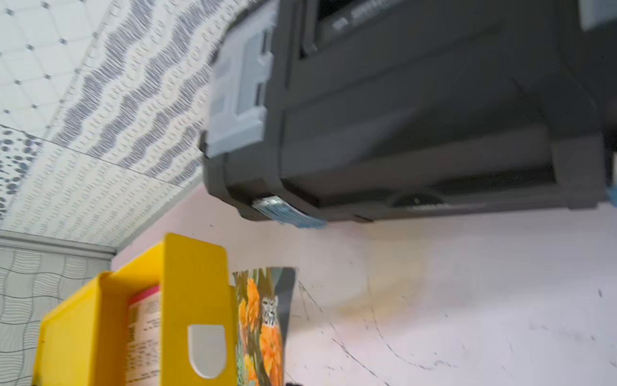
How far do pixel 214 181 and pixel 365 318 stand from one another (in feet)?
0.707

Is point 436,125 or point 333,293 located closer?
point 436,125

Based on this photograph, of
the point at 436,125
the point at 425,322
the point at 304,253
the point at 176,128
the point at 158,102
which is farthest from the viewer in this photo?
the point at 176,128

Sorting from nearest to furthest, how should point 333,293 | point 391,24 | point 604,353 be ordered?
point 391,24 → point 604,353 → point 333,293

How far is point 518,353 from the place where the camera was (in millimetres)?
269

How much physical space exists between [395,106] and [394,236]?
19.7 centimetres

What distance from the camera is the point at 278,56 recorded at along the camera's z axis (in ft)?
0.911

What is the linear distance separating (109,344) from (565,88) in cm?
40.5

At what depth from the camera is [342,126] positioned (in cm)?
21.7

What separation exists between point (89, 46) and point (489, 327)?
557 millimetres

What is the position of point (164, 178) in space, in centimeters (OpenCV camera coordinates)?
(-31.8, -2.9, 68.5)

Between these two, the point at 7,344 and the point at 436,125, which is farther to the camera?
the point at 7,344

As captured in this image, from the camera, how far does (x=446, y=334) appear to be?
30.4 cm

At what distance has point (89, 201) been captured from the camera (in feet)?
2.273

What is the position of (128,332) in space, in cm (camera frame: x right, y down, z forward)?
(-21.3, 15.3, 35.0)

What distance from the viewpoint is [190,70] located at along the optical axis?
1.605 ft

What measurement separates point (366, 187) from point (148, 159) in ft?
1.718

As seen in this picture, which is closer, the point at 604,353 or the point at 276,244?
the point at 604,353

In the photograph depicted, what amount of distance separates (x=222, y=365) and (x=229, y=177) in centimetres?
15.0

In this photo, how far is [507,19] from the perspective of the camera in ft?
0.554

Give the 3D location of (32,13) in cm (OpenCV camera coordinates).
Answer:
(-33.6, -20.3, 37.7)

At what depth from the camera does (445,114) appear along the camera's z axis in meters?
0.180

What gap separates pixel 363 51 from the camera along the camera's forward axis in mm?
222
